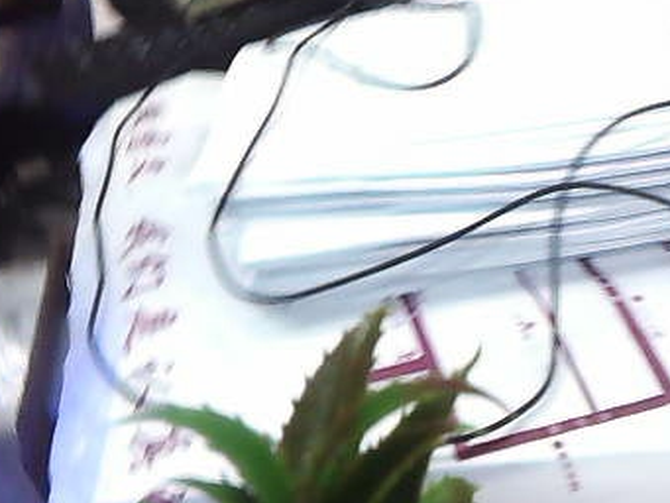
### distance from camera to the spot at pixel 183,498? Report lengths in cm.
About 36cm from the camera.

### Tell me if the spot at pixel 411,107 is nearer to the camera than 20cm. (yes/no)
no

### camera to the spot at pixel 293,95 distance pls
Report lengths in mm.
Maybe 478mm.

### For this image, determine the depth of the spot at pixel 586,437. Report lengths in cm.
35cm from the camera.

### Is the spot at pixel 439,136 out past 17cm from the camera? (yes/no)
yes

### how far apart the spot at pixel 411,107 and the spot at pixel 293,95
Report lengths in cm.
About 7cm, straight-line.

